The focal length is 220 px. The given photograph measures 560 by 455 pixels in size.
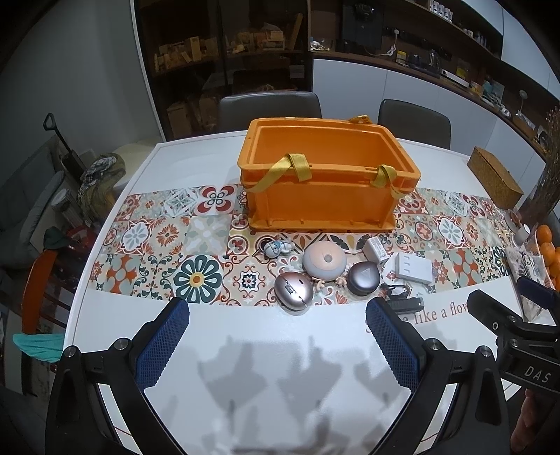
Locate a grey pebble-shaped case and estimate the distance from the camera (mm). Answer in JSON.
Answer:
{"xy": [363, 278], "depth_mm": 311}

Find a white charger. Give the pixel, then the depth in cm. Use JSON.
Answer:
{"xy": [376, 249], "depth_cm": 33.2}

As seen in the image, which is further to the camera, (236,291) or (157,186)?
(157,186)

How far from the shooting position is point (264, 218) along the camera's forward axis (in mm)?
395

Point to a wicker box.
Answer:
(495, 177)

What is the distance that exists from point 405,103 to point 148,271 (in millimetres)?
968

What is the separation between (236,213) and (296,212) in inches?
5.20

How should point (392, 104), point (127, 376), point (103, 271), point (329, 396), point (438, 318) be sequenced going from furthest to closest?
point (392, 104) → point (103, 271) → point (438, 318) → point (329, 396) → point (127, 376)

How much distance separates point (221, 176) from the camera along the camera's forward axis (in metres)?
0.519

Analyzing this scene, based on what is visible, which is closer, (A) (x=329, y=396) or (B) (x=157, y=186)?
(A) (x=329, y=396)

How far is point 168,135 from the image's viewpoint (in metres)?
1.082

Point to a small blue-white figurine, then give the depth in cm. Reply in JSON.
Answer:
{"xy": [277, 247], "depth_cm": 35.4}

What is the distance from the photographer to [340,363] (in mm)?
262

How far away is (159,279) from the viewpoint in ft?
1.145

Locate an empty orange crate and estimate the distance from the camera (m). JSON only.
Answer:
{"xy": [326, 182], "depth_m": 0.308}

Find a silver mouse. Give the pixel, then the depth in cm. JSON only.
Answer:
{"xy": [293, 291], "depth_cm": 30.3}

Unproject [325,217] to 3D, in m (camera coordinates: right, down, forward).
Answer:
(0.088, -0.038, 0.387)

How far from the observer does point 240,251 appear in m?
0.380

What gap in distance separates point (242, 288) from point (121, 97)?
5.561ft

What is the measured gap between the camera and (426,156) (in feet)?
1.940

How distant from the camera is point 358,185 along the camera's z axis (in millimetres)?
305

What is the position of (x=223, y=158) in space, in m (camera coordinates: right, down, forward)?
(-0.155, -0.227, 0.571)

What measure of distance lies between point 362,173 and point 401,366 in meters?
0.273
